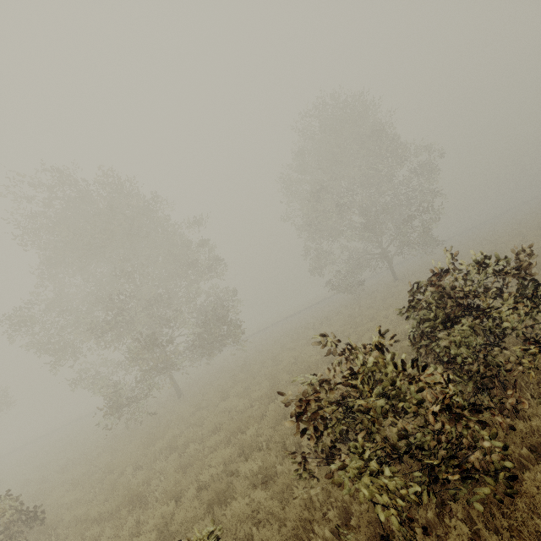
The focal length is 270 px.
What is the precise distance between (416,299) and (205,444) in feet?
29.2

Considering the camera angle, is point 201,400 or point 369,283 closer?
point 201,400

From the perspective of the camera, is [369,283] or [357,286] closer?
[357,286]

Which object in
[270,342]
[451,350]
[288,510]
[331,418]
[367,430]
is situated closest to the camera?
[331,418]

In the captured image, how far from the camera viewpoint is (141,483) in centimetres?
895

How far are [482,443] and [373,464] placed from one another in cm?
152

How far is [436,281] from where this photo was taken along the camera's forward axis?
520 cm

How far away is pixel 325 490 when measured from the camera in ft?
16.2

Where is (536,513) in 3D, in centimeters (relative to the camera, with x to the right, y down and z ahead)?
(317, 289, 322)

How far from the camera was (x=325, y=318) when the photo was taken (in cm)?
2316

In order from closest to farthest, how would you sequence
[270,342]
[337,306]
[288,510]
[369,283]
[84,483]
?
[288,510] < [84,483] < [270,342] < [337,306] < [369,283]

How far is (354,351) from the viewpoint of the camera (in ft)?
14.1

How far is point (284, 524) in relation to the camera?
4.83 meters

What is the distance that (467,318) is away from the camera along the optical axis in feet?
16.6

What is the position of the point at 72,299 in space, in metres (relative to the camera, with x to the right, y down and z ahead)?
(-15.27, 2.25, 20.84)

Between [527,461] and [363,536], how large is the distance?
2.74 m

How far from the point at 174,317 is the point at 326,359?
34.4 ft

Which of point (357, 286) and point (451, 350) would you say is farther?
point (357, 286)

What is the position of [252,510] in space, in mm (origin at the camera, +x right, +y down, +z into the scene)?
(-359, 4738, 5348)

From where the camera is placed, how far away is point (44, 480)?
46.8 feet

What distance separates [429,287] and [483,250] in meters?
21.1

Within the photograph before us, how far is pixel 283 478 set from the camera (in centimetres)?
566
